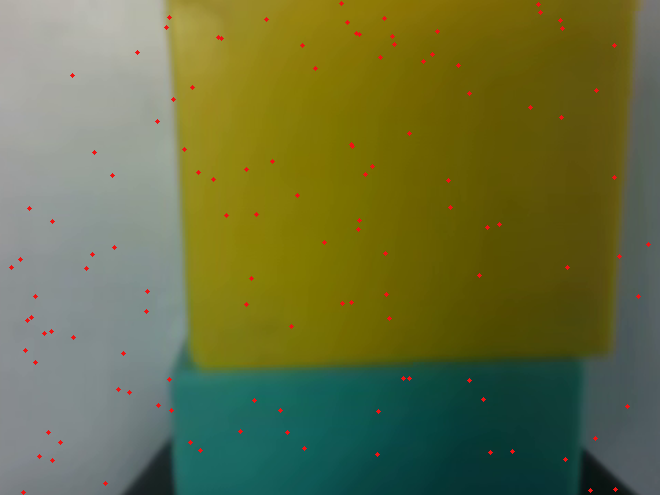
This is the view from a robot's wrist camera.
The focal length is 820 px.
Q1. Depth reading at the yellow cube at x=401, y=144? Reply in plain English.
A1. About 3.1 inches from the camera.

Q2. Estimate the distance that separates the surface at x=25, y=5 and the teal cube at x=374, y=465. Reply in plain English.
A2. It comes to 2.8 inches.

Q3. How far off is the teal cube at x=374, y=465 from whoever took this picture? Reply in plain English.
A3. It's 3.4 inches away.

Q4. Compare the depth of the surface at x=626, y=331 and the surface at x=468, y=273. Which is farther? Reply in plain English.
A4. That would be the surface at x=626, y=331.

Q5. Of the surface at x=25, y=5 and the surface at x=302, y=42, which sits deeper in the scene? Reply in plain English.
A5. Probably the surface at x=25, y=5.

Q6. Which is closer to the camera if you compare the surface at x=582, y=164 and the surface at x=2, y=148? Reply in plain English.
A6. It's the surface at x=582, y=164.

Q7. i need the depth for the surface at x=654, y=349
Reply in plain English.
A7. I'd say 4.9 inches.

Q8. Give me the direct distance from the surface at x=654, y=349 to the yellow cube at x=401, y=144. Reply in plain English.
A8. The distance is about 2.6 inches.

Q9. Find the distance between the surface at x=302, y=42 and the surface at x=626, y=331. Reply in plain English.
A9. About 2.9 inches, straight-line.

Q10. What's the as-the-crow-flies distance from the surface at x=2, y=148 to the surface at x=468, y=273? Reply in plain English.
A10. Best guess: 2.6 inches.

